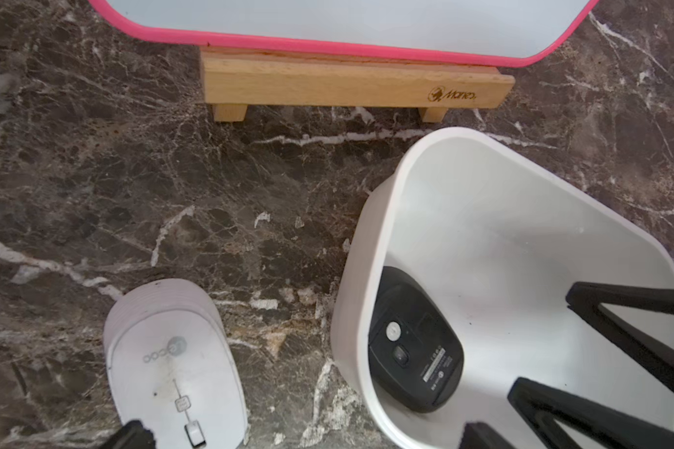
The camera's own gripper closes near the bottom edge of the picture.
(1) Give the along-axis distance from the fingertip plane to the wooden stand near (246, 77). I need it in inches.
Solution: 4.4 in
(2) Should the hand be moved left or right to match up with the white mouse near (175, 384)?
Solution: Left
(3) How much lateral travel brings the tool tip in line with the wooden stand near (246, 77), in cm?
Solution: Left by 2.8 cm
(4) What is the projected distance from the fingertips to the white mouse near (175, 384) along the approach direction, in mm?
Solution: 52 mm
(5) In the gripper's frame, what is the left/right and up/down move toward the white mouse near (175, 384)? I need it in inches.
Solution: Left by 2.5 in / down by 1.4 in
